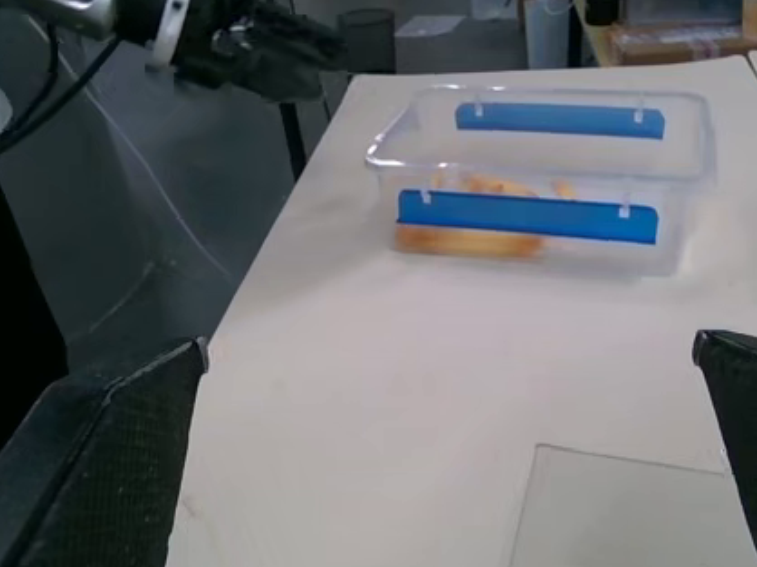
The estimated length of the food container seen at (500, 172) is 19 cm.
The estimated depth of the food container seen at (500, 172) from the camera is 41 cm.
